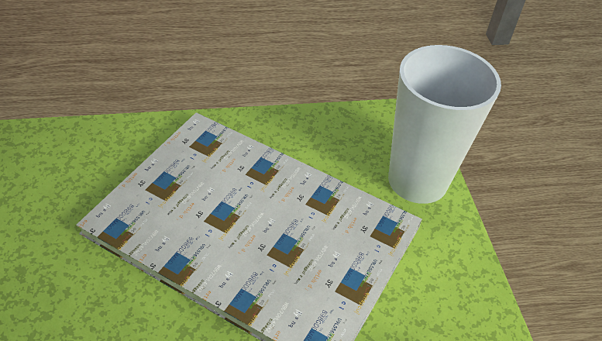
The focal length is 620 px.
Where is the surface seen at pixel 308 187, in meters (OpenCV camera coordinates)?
(0.006, 0.013, 0.497)

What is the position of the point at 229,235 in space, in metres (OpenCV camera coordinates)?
(-0.053, 0.048, 0.461)

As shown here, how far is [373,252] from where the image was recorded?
18.07 inches

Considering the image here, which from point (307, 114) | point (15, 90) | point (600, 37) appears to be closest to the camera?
point (307, 114)

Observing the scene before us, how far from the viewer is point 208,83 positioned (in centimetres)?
193.2

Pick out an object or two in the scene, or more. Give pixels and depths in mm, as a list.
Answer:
- cup (435, 126): 434 mm
- book (255, 237): 461 mm

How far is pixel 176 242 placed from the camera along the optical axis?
453 mm

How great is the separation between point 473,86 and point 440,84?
0.088ft

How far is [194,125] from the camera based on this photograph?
1.759ft

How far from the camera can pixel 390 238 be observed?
1.537 ft

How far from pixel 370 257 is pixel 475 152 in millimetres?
1426

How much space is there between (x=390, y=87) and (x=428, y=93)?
4.940 ft

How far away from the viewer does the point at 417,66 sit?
0.468 meters

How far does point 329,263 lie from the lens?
450 millimetres

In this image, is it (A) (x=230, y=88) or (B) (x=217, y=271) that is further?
(A) (x=230, y=88)

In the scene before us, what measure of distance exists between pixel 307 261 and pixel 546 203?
140.4cm

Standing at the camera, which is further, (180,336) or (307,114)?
(307,114)

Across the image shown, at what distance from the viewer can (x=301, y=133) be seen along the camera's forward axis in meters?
0.554
